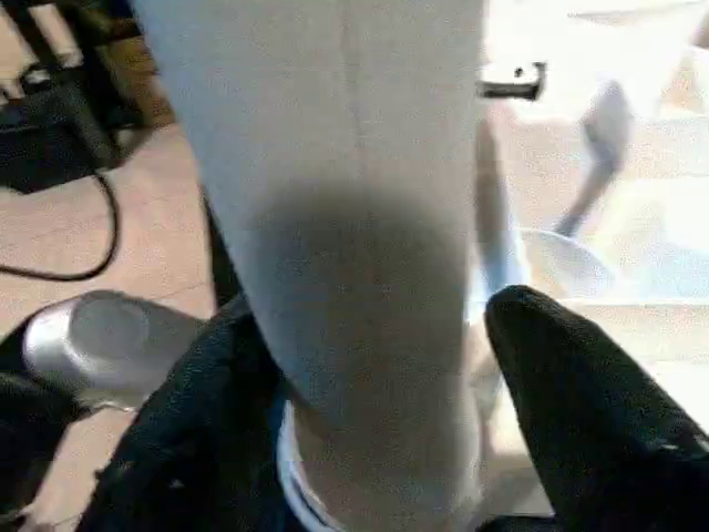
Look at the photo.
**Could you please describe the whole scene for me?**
A large, pale, tapered object with a faint vertical seam fills the middle of the view, with dark gripper fingers on either side of it. To the left are a silvery rounded part, a black cable and dark equipment on a light tiled floor. The right side is very bright, with some translucent items and a grey, paddle-shaped object.

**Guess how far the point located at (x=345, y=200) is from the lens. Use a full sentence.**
The point located at (x=345, y=200) has a depth from the camera of 61 mm.

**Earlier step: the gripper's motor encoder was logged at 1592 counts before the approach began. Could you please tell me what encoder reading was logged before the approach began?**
The encoder reading logged was 1592 counts.

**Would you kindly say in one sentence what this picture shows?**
It shows a close-up of a pale, tapered object between two dark gripper fingers, with a blurry, brightly lit background on the right.

